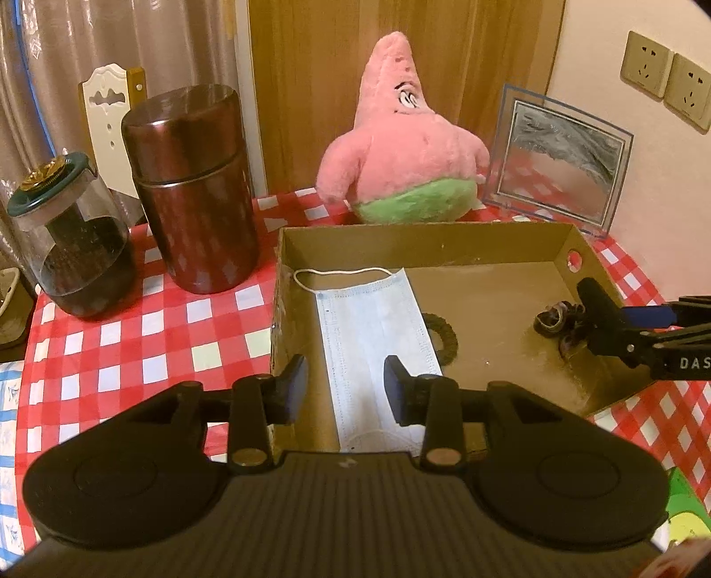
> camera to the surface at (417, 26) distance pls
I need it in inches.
Looks like 12.8in.
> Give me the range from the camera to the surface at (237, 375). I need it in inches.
Roughly 10.7in from the viewpoint.
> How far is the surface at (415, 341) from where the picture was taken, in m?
Approximately 0.274m.
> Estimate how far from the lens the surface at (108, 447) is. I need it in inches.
Around 2.1in.
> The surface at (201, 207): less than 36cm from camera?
Yes
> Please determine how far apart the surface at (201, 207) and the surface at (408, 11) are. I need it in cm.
They're about 34.3cm apart.
